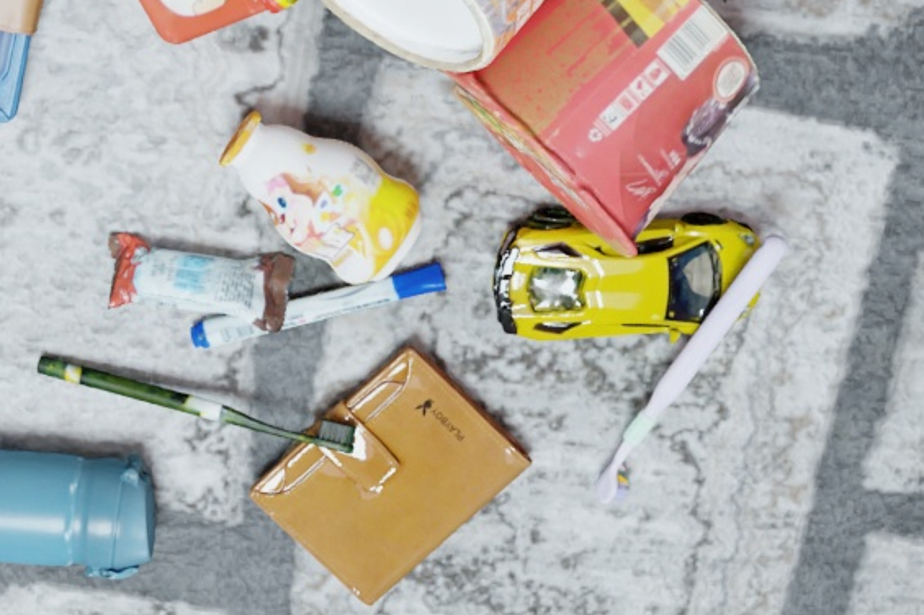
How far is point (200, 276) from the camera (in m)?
0.82
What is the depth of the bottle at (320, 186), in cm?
79.9
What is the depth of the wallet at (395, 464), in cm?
86.3
